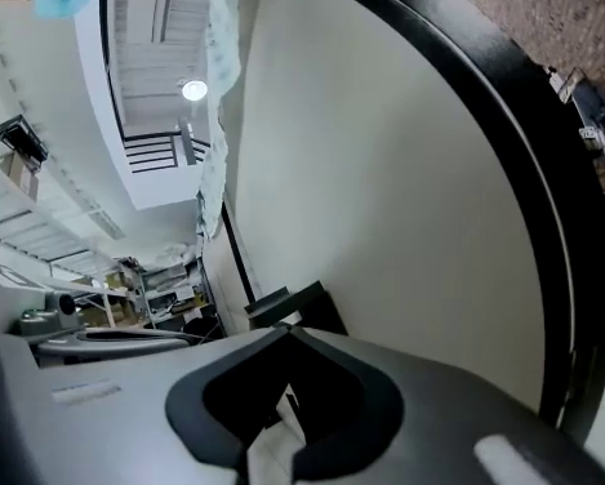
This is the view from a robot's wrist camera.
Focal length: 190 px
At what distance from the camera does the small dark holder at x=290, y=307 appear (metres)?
Roughly 0.2 metres
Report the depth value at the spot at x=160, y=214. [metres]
Roughly 2.5 metres
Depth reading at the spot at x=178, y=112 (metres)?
Roughly 3.3 metres
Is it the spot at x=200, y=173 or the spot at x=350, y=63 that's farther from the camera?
The spot at x=200, y=173
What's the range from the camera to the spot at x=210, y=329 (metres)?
Roughly 2.3 metres
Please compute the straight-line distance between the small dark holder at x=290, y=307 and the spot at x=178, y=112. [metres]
Roughly 5.0 metres
